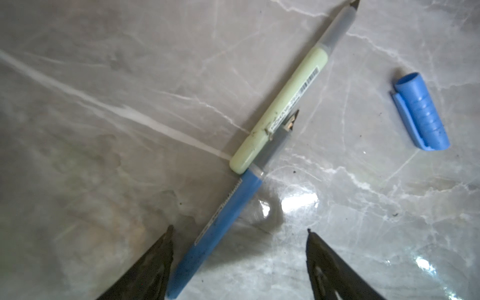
1. To push the blue cap at (412, 99) away from the gripper, which side of it should your hand go on, left or right, as seen from the camera?
left
2. If the robot turned its wrist camera as little as possible so that the blue cap at (412, 99) just slipped out of view, would it turn left or right?
left
